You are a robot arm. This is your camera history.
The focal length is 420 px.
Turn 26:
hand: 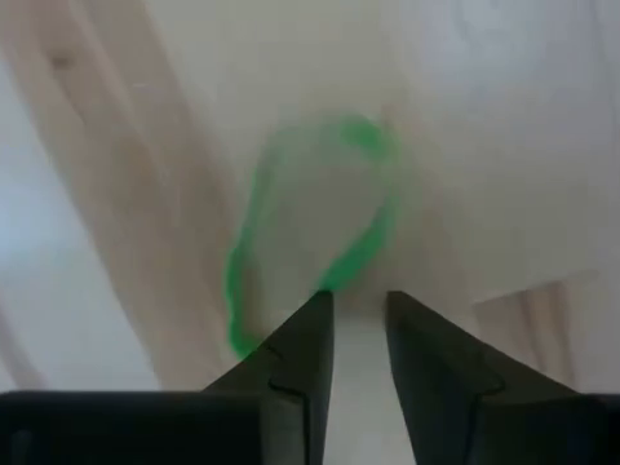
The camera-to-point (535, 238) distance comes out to 10 cm.
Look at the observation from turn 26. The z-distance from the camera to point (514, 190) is 10 cm.
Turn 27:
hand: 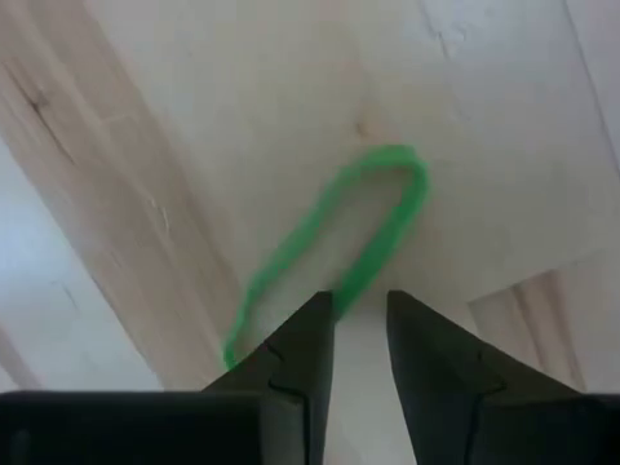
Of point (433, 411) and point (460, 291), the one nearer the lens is point (433, 411).
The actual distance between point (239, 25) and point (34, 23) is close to 5 cm.
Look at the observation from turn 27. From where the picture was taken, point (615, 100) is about 9 cm away.
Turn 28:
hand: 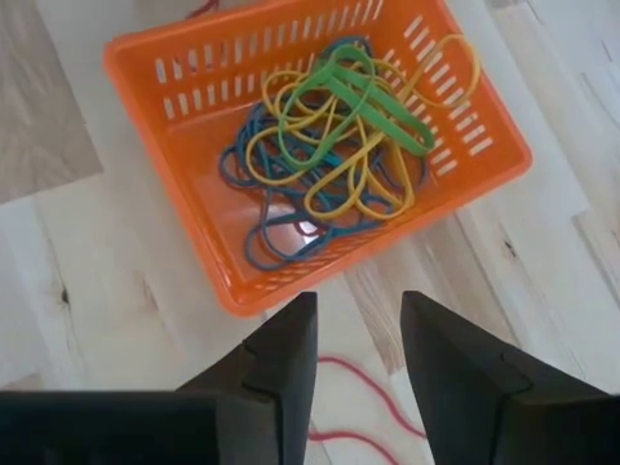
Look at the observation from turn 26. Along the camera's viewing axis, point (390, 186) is 11 cm out.
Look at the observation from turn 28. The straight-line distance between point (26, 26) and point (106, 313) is 15 cm.
